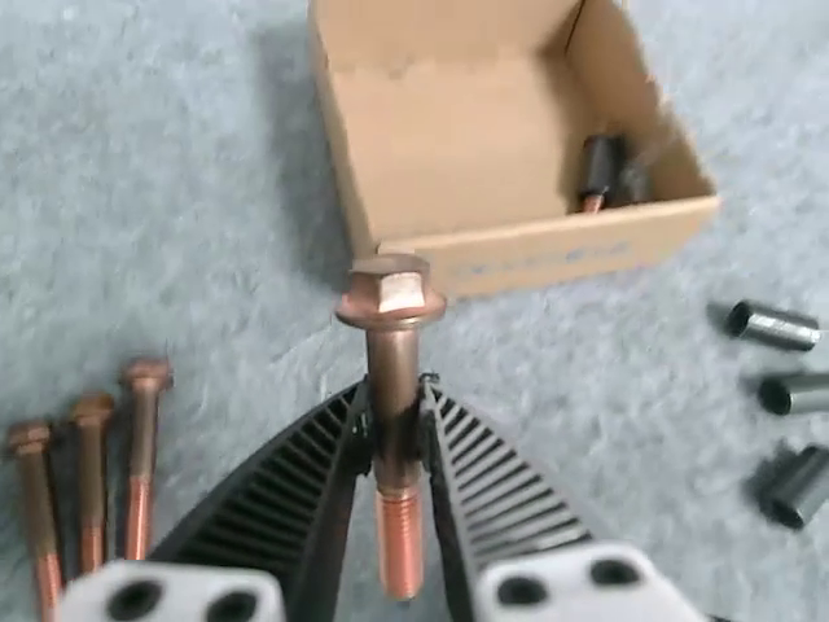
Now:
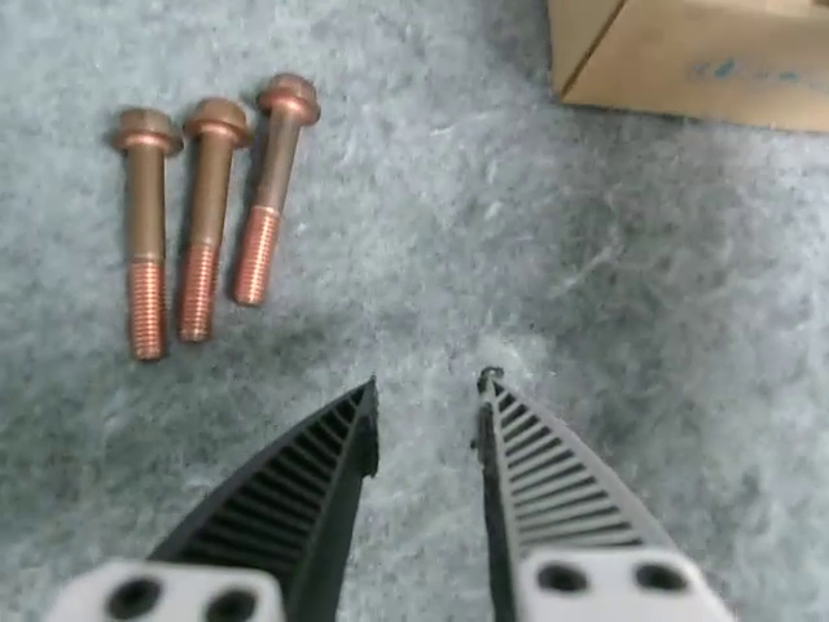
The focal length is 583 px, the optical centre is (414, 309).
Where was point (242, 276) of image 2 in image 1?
[129, 540]
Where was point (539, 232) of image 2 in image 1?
hidden
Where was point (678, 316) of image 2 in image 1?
hidden
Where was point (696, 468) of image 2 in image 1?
hidden
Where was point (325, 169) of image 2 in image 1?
[187, 420]
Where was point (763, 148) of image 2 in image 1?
[542, 301]
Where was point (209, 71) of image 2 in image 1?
[78, 361]
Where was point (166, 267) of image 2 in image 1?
[66, 544]
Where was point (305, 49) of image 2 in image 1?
[156, 317]
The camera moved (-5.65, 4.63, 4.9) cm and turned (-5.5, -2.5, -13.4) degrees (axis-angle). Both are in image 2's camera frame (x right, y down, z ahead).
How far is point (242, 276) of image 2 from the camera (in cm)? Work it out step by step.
Same point in image 1: (129, 540)
Lens distortion: small
Corrected for the turn = (129, 540) rotated by (5.5, 2.5, 13.4) degrees = (130, 409)
Parallax in y = 409 − 276 = 133 px
Pixels from centre = 409 − 309 = 100 px
Depth = (focal length × move down − pixels from centre × move ahead) / parallax = (583 × 4.63 − 100 × 4.9) / 133 = (2699.29 − 490) / 133 = 2209.29 / 133 = 16.6 cm
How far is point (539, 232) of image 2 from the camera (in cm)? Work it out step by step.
Same point in image 1: hidden, so can't triangulate
Estimated depth ≈ 19.5 cm
